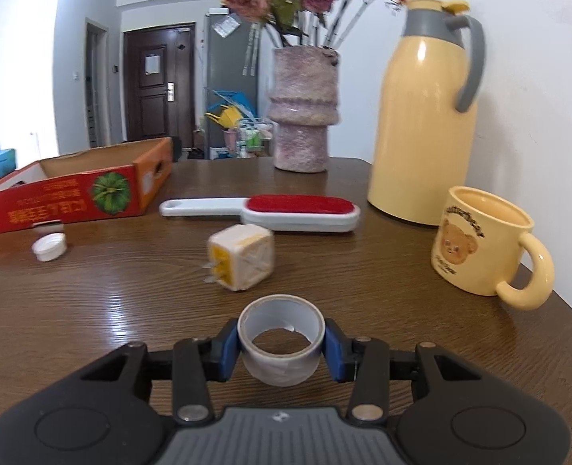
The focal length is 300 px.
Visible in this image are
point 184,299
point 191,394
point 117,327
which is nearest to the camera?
point 191,394

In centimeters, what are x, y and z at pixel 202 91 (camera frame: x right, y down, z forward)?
(-127.6, -222.0, 413.3)

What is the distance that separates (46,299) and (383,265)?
0.321 m

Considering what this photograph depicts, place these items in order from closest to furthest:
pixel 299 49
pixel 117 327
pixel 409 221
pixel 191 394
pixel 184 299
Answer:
pixel 191 394 → pixel 117 327 → pixel 184 299 → pixel 409 221 → pixel 299 49

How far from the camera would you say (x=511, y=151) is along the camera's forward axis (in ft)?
1.131

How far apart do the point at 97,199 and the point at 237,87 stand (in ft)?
9.231

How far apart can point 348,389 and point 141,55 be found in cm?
504.3

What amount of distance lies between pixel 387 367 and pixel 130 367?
0.239 feet

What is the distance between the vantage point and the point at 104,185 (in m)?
0.326

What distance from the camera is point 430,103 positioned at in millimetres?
298

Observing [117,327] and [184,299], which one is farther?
[184,299]

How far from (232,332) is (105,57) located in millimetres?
4467

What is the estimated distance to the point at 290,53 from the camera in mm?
448

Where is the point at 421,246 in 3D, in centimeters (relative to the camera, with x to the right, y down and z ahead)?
(15.2, 1.4, 31.1)

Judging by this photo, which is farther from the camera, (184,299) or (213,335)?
(184,299)

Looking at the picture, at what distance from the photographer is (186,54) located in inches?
150.07

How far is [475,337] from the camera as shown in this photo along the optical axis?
0.605 ft

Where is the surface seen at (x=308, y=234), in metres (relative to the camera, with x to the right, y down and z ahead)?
(0.024, 0.002, 0.323)

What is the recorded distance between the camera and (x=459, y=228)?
0.757 ft

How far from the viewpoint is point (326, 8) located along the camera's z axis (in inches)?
14.37

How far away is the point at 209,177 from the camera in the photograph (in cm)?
51.4

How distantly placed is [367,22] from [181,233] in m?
0.833

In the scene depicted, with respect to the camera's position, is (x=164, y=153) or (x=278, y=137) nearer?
(x=164, y=153)
